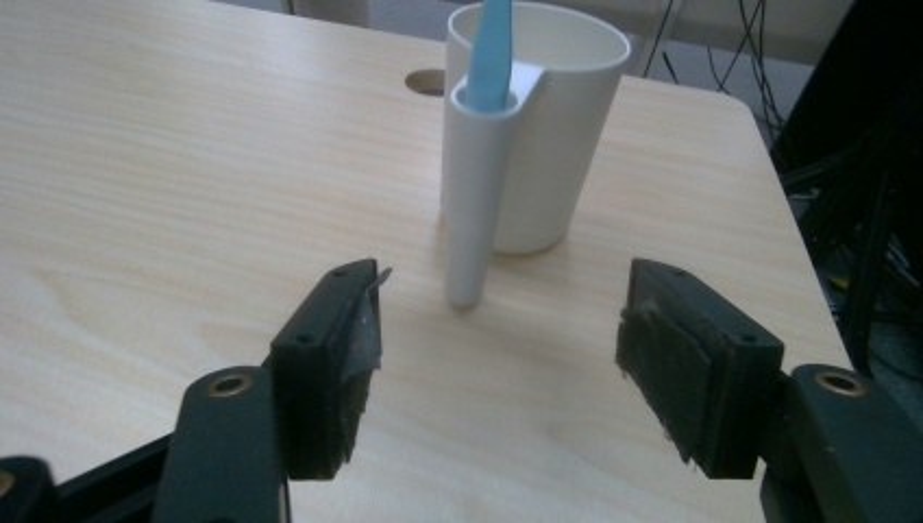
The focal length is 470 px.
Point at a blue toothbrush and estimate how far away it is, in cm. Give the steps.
Position in the image: (490, 55)
Edge pixels: (471, 52), (512, 58)
Apparent size = √((512 - 471)² + (58 - 52)²) = 41 px
Actual size ≈ 1.2 cm
Depth = focal length × actual size / apparent size = 470 × 1.2 / 41 = 13.8 cm
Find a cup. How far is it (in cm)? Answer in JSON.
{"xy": [556, 131], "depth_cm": 18.6}
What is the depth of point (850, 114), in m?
1.07
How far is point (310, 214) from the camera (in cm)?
25.1
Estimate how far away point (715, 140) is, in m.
0.34
